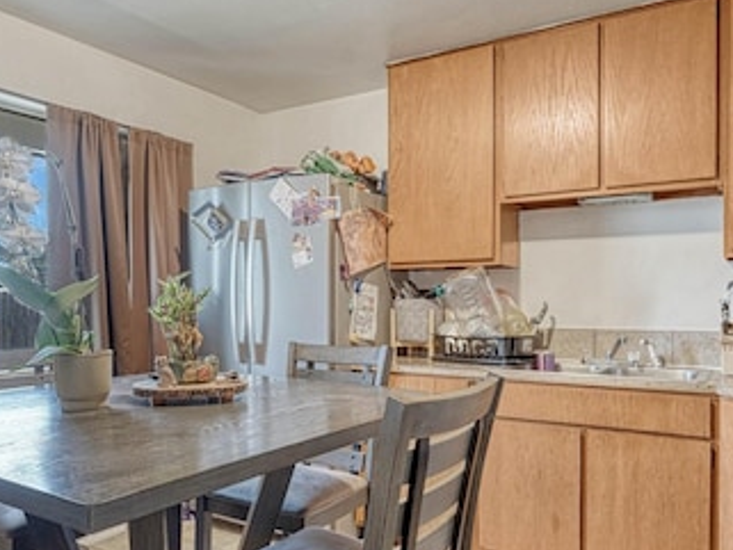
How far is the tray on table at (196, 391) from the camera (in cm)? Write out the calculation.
Endpoints: (132, 391), (246, 388)
Physical span: about 29.2 cm
Span in the image = sqrt((246 - 132)^2 + (391 - 388)^2) = 114 px
Focal length: about 640 px
Depth = focal length * physical span / span in the image = 640 * 29.2 / 114 = 163.9 cm
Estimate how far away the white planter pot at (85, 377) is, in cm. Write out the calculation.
Endpoints: (80, 352), (80, 411)
Physical span: about 14.0 cm
Span in the image = 411 - 352 = 59 px
Depth = focal length * physical span / span in the image = 640 * 14.0 / 59 = 151.9 cm
